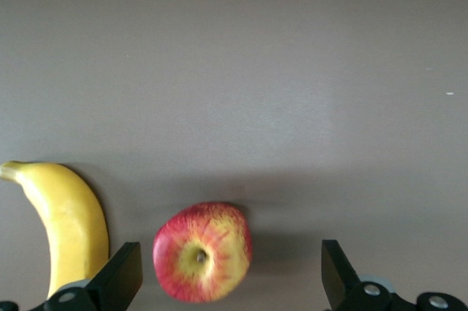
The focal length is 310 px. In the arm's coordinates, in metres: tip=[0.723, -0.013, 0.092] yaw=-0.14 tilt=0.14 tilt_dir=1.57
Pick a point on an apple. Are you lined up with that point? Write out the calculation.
Apple: at (204, 252)
Where the gripper would land: (241, 218)
Offset right in the picture ≈ -0.025 m
Offset up in the picture ≈ -0.020 m
Picture right, in the arm's axes = (cos(yaw), sin(yaw)) = (cos(-0.14), sin(-0.14)) = (0.990, -0.140)
Picture up, in the arm's axes = (-sin(yaw), cos(yaw)) = (0.140, 0.990)
Move = offset right · picture right + offset up · picture up = -0.025 · (0.990, -0.140) + (-0.020) · (0.140, 0.990) = (-0.028, -0.016) m
New position = tip + move = (0.723, -0.013) + (-0.028, -0.016) = (0.695, -0.029) m
Distance to move = √((-0.028)² + (-0.016)²) = 0.032 m
Lined up (within 0.02 m)? 0.032 ≥ 0.02, so no
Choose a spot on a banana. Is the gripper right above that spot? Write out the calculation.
Banana: at (68, 224)
Where the gripper would land: (241, 218)
Offset right in the picture ≈ -0.136 m
Offset up in the picture ≈ -0.003 m
Picture right, in the arm's axes = (cos(yaw), sin(yaw)) = (cos(-0.14), sin(-0.14)) = (0.990, -0.140)
Picture up, in the arm's axes = (-sin(yaw), cos(yaw)) = (0.140, 0.990)
Move = offset right · picture right + offset up · picture up = -0.136 · (0.990, -0.140) + (-0.003) · (0.140, 0.990) = (-0.135, 0.016) m
New position = tip + move = (0.723, -0.013) + (-0.135, 0.016) = (0.588, 0.003) m
Distance to move = √((-0.135)² + 0.016²) = 0.136 m
Lined up (within 0.02 m)? 0.136 ≥ 0.02, so no
